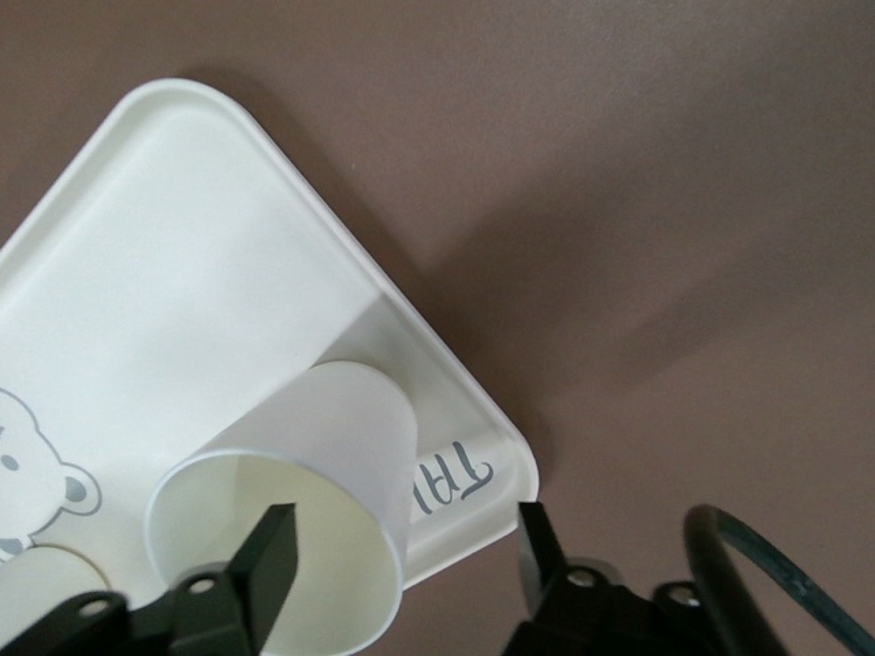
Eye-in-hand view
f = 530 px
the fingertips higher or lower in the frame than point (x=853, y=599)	Higher.
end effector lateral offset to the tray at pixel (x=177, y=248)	Left 9.3 cm.
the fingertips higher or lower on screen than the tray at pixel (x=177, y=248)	Lower.
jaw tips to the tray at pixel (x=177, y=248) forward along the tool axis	5.7 cm.
